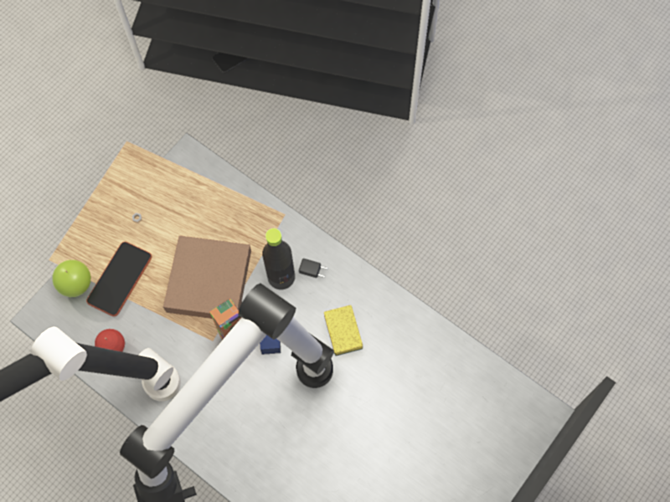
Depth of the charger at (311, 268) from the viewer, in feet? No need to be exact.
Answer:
7
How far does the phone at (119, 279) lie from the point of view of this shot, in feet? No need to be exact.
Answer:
7
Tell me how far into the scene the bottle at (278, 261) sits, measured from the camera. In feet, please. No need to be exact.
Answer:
6
